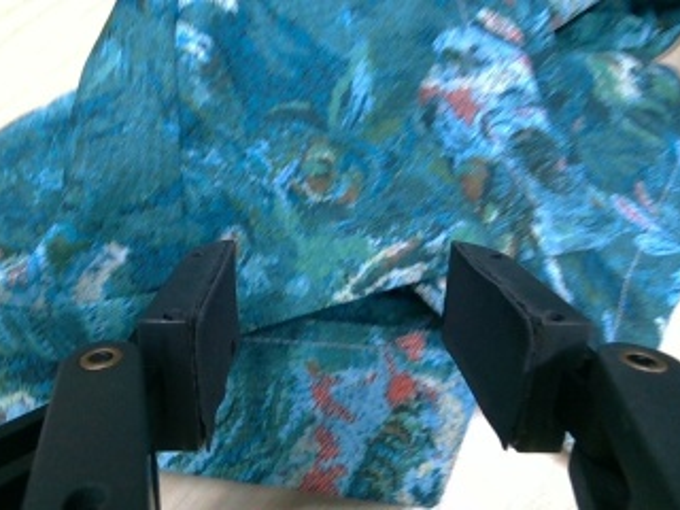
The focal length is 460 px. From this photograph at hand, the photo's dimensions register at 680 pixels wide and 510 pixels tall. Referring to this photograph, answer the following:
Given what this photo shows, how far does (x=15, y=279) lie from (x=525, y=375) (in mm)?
98

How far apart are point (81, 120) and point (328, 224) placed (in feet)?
0.206

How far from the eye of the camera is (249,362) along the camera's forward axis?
118mm

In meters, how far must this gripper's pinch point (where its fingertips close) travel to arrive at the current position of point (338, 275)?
0.004

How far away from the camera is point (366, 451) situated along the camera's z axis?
0.117 metres

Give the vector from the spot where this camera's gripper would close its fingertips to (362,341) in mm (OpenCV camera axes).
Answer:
(5, 16, 11)

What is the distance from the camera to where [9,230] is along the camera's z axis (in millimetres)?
94

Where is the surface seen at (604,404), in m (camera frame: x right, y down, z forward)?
(0.035, 0.020, 0.064)

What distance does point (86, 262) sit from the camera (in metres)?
0.095

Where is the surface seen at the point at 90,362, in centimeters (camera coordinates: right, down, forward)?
(-3.6, 1.6, 6.4)

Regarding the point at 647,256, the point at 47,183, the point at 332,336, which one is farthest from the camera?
the point at 647,256

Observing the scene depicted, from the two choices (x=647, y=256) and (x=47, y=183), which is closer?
(x=47, y=183)

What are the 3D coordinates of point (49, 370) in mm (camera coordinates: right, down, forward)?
(-74, 30, 112)

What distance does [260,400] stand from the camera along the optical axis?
0.380 feet

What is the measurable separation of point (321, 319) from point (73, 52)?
0.136 metres

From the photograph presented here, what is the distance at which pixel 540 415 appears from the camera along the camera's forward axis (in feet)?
0.247

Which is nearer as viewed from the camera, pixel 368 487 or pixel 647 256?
pixel 368 487

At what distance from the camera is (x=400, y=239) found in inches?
4.80

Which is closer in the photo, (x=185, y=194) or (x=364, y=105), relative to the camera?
(x=185, y=194)

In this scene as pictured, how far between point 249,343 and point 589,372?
78mm

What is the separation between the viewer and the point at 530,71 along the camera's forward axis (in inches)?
5.68

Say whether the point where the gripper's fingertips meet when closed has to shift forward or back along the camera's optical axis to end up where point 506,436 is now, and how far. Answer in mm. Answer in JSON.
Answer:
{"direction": "back", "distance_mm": 36}

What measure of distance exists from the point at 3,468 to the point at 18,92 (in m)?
0.142

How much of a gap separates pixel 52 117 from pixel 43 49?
7.0cm

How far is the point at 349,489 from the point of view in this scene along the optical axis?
0.377ft

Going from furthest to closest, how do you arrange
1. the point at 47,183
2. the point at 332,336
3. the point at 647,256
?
the point at 647,256
the point at 332,336
the point at 47,183

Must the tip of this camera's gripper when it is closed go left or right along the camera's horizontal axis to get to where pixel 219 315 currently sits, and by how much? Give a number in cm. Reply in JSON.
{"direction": "left", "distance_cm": 2.2}
